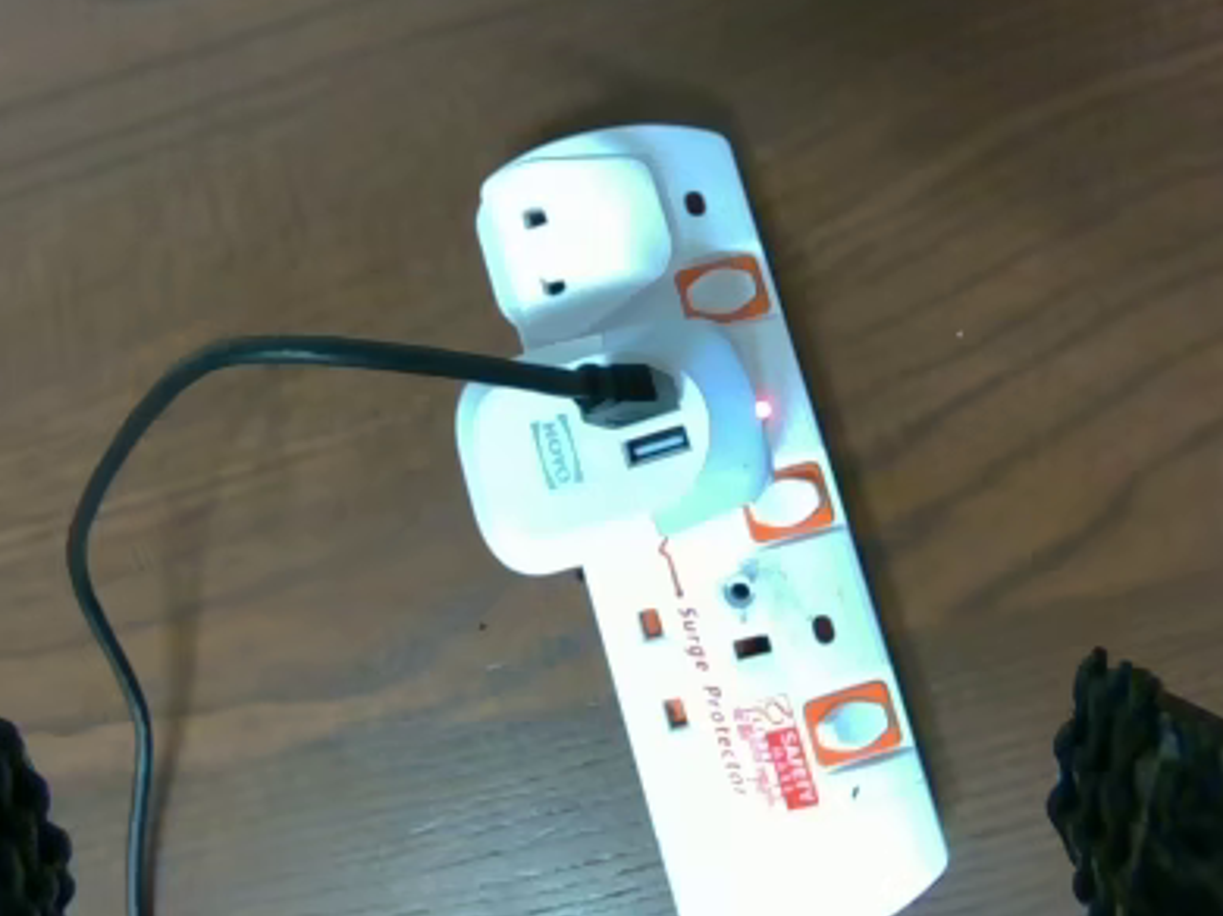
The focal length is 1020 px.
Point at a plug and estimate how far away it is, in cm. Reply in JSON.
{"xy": [581, 481], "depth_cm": 23.0}
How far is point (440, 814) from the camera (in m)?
0.293
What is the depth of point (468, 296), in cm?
30.2
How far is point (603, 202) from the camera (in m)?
0.262
